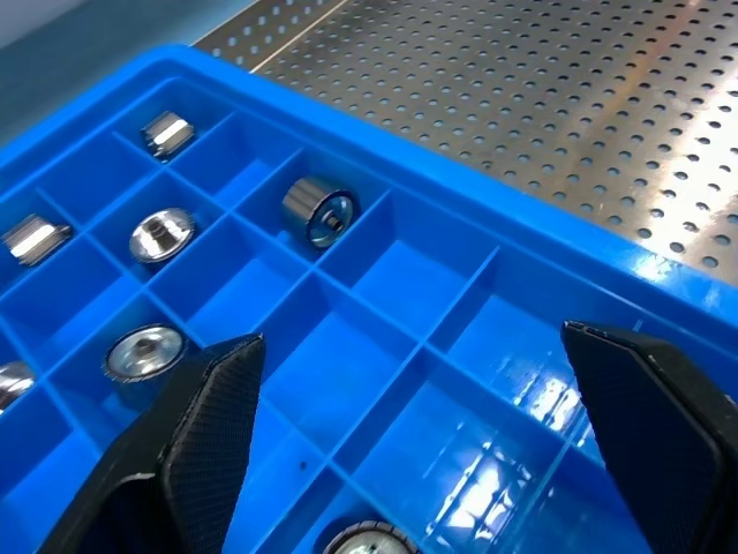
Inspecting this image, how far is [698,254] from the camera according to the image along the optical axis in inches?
8.53

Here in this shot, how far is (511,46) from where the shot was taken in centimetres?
31.9

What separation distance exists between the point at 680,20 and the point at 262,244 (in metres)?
0.329

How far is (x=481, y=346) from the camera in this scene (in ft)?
0.635

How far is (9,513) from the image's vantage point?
0.595ft

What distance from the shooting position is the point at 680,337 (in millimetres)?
138

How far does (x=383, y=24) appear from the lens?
0.357m

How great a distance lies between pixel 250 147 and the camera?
258mm

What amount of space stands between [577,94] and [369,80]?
0.138m

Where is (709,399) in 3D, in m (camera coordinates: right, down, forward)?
(0.051, 0.017, 0.066)

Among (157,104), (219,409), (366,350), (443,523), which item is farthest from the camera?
(157,104)

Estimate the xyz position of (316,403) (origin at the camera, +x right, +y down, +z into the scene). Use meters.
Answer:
(-0.023, 0.052, 0.194)

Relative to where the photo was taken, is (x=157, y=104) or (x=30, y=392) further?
(x=157, y=104)

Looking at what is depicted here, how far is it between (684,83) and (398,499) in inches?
11.71

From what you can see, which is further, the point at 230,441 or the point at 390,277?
the point at 390,277

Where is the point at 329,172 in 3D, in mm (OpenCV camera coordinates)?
(-20, -53, 221)

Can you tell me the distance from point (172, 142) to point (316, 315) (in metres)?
0.137

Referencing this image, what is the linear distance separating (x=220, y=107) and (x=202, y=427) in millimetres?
219

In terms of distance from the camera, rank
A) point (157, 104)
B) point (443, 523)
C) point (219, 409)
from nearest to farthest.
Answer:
point (219, 409)
point (443, 523)
point (157, 104)

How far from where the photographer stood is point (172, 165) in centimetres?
22.9

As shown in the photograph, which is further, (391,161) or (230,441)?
(391,161)

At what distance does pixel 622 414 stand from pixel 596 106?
25.9 cm

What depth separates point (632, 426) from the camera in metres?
0.078
